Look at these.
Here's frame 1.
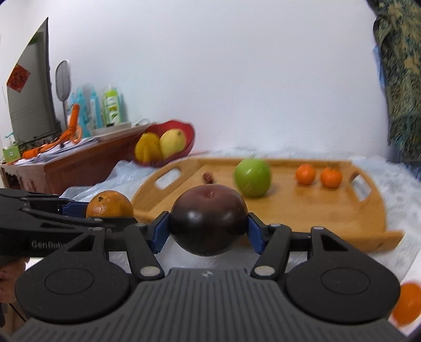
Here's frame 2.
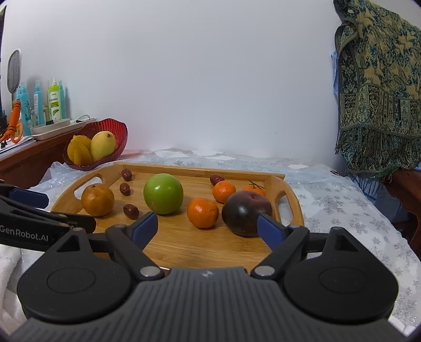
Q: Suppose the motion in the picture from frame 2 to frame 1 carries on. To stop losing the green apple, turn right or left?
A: right
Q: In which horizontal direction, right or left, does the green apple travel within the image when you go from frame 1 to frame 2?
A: left
